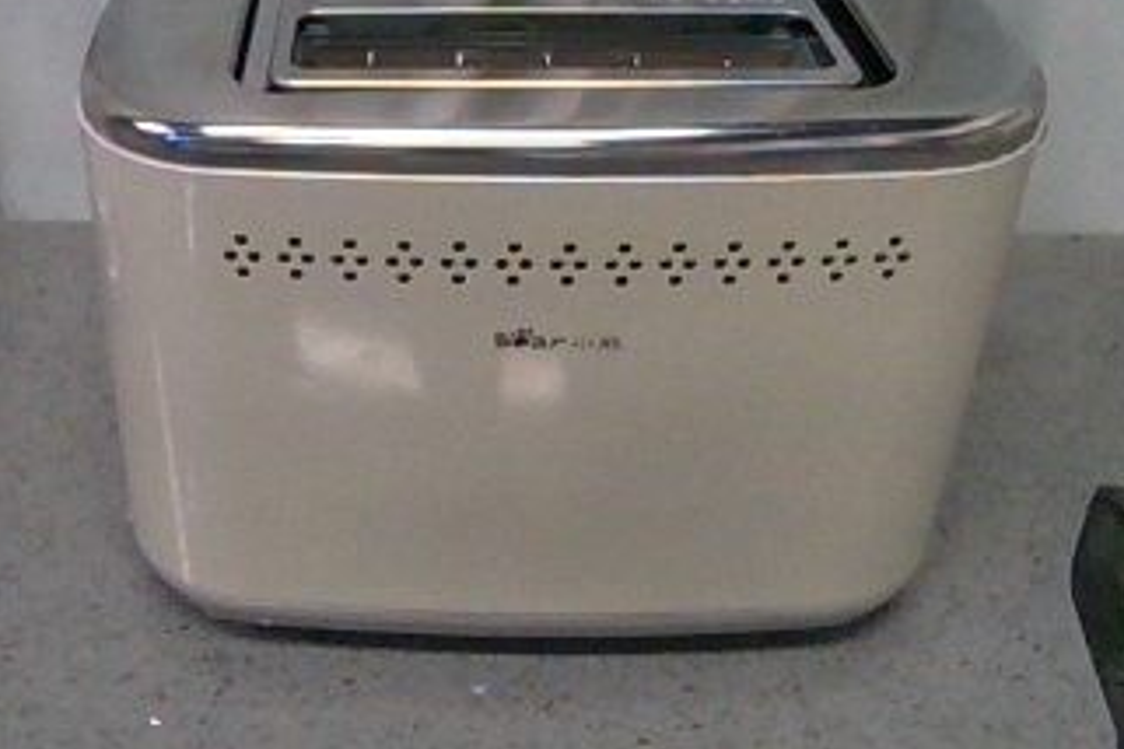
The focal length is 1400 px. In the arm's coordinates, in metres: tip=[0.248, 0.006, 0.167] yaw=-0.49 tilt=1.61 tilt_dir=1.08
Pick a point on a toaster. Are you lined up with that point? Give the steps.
Toaster: pixel (554, 253)
Where the gripper would land if it went straight down: below the picture
Offset right in the picture ≈ 0.035 m
Offset up in the picture ≈ 0.216 m
Picture right, in the arm's axes = (cos(yaw), sin(yaw)) = (cos(-0.49), sin(-0.49)) = (0.882, -0.471)
Picture up, in the arm's axes = (-sin(yaw), cos(yaw)) = (0.471, 0.882)
Move = offset right × picture right + offset up × picture up = 0.035 × (0.882, -0.471) + 0.216 × (0.471, 0.882) = (0.133, 0.174) m
New position = tip + move = (0.248, 0.006) + (0.133, 0.174) = (0.381, 0.180) m
Length of the move = √(0.133² + 0.174²) = 0.219 m
Lined up (within 0.02 m)? 0.219 ≥ 0.02, so no
